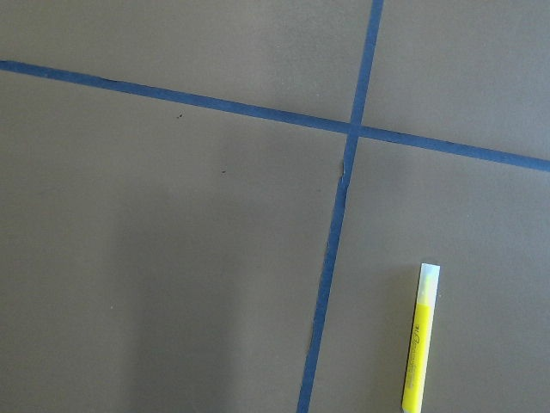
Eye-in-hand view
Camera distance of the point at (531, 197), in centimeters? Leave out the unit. 36.3
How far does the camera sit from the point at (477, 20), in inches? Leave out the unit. 14.6
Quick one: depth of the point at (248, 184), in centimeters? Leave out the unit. 36.2
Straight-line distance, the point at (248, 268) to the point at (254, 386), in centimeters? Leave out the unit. 10.4
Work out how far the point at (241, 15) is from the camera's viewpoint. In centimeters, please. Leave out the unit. 37.0
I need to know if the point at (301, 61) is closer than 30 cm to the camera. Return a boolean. False
